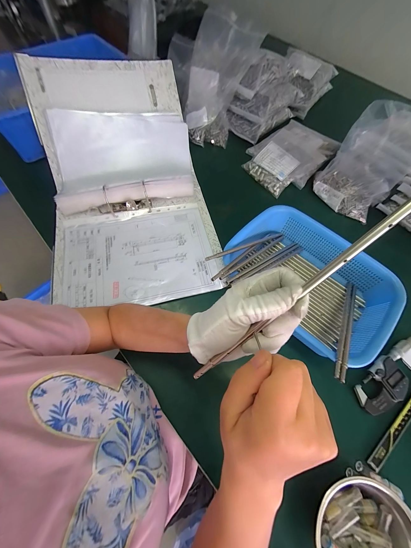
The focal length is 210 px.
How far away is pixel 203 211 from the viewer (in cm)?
51.2

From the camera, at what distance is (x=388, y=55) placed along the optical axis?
1340 mm

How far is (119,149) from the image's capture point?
513 millimetres

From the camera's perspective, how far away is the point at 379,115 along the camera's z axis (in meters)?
0.392

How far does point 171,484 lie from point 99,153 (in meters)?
0.668

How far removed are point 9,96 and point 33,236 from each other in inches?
33.54

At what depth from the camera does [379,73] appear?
4.705 feet

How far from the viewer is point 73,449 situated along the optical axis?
17.9 centimetres

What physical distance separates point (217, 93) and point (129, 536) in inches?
31.23

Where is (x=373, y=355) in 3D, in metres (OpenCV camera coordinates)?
(0.246, 0.118, 0.298)

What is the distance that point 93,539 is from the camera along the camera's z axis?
5.98 inches

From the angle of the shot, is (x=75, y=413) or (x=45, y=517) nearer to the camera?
(x=45, y=517)

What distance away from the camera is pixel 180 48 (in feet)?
1.903

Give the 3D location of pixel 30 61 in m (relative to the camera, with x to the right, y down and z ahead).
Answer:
(-0.353, -0.430, 0.439)

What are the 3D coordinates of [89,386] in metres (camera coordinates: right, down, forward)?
(-0.120, 0.116, 0.216)

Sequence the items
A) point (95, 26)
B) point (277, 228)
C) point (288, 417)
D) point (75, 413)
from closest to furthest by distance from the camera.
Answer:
1. point (288, 417)
2. point (75, 413)
3. point (277, 228)
4. point (95, 26)

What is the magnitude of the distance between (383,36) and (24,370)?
7.208ft

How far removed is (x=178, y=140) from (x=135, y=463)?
2.029 ft

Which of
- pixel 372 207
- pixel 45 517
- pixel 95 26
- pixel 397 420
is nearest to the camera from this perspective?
pixel 45 517

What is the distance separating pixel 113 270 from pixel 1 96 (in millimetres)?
520

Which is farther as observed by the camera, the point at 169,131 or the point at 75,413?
the point at 169,131

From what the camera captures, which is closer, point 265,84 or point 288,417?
point 288,417

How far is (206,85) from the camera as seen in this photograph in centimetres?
55.6
